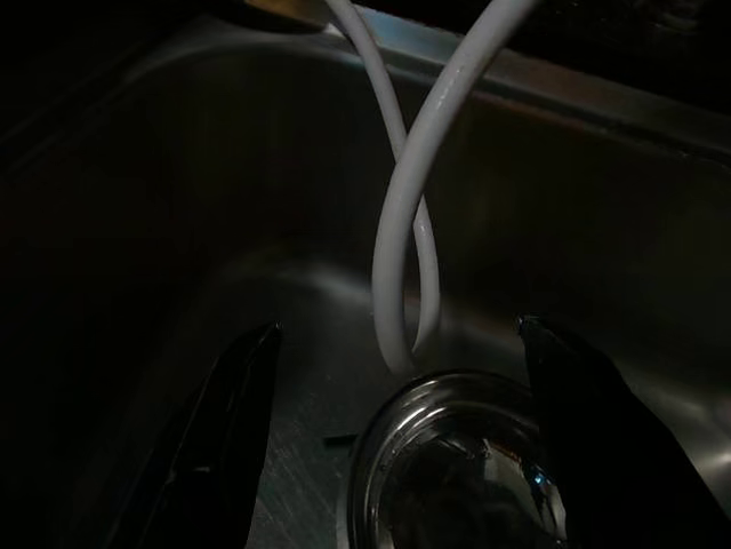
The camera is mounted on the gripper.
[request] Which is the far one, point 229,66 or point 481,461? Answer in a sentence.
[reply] Of point 229,66 and point 481,461, the one farther from the camera is point 481,461.
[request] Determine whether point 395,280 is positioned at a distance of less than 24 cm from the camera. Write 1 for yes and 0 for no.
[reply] 1
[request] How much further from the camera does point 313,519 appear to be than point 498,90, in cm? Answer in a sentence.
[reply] Point 313,519 sits deeper in the scene than point 498,90, by 5.2 cm.
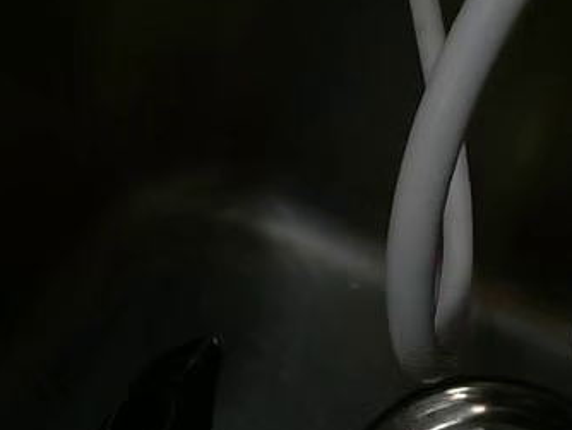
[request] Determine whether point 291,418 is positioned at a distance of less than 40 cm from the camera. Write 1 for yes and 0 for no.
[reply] 1
